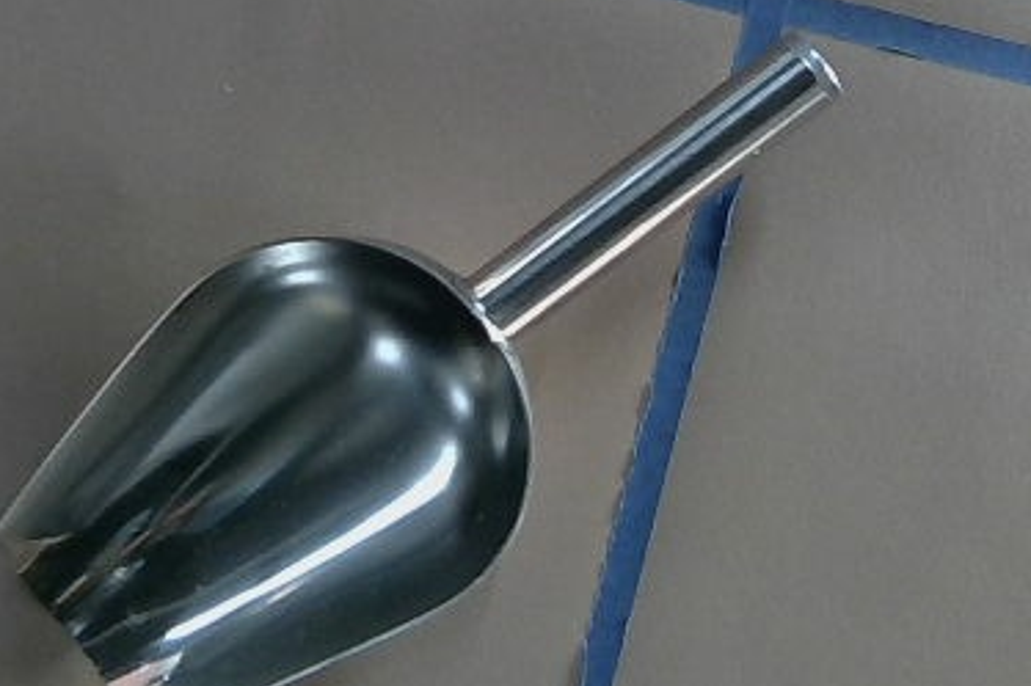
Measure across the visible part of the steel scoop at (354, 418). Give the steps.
Real span ≈ 23.2 cm
Endpoints: (72, 630), (824, 66)
Span in the image = √((824 - 72)² + (630 - 66)²) = 940 px
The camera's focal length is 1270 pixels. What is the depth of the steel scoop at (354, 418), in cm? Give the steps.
Depth = focal length · real span / span in the image = 1270 · 23.2 / 940 = 31.3 cm
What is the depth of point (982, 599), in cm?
33.8
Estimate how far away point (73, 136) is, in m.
0.341
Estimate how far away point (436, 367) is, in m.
0.299
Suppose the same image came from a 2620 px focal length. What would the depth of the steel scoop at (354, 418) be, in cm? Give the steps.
Depth = focal length · real span / span in the image = 2620 · 23.2 / 940 = 64.7 cm
